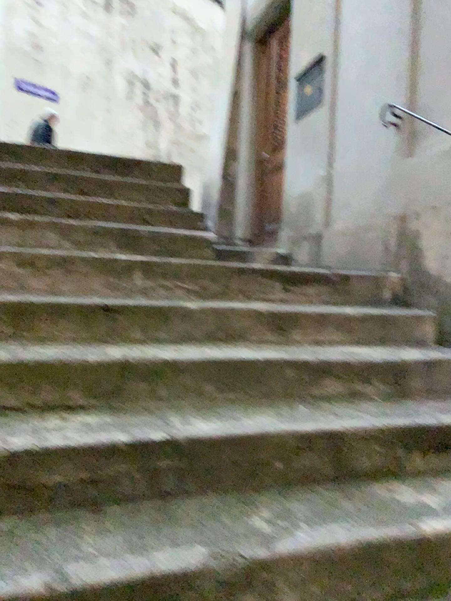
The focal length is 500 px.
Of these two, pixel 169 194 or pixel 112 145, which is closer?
pixel 169 194

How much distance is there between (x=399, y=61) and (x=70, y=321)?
2392 millimetres

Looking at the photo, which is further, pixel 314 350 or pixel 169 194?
pixel 169 194

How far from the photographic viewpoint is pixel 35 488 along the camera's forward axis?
1211 mm

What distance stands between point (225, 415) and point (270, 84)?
3.30 meters

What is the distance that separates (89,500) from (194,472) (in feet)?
0.96

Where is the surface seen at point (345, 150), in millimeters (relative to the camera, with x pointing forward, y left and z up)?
(3275, -791, 942)

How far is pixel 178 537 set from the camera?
1099 millimetres

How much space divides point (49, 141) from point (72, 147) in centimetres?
15

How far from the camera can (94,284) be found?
6.32ft

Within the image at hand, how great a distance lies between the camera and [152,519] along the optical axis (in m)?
1.11

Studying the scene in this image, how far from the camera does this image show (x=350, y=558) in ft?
3.77

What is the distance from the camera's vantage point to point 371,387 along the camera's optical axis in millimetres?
1942

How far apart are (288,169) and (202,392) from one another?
93.2 inches

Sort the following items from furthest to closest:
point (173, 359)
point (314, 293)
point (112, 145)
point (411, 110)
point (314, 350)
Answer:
point (112, 145) > point (411, 110) > point (314, 293) > point (314, 350) > point (173, 359)

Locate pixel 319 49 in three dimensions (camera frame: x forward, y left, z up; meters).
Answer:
(3.71, -0.71, 1.82)

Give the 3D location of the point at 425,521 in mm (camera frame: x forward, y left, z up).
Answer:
(1347, -541, -613)

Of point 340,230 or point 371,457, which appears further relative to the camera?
point 340,230

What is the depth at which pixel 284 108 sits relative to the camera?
3898 mm

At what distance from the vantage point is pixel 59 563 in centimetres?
101

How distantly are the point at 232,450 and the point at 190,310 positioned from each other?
674mm

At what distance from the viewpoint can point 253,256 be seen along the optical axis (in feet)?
8.04

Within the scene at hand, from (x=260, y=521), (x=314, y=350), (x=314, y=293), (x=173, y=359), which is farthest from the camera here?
(x=314, y=293)
